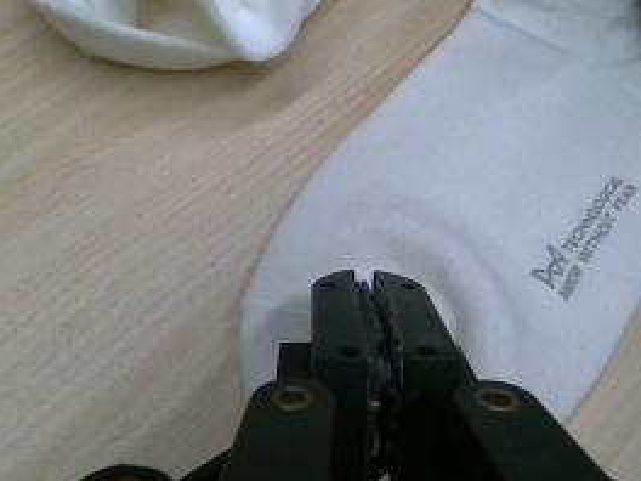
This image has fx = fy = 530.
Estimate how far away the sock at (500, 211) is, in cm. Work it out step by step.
True span ~ 8.2 cm
Opposite edges: (368, 119), (635, 305)
Span in the image = sqrt((635 - 368)**2 + (305 - 119)**2) = 325 px
Distance from the camera = focal length * true span / span in the image = 530 * 8.2 / 325 = 13.4 cm
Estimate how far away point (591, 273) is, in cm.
13.0
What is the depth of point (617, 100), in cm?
15.4
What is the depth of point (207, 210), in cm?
12.4
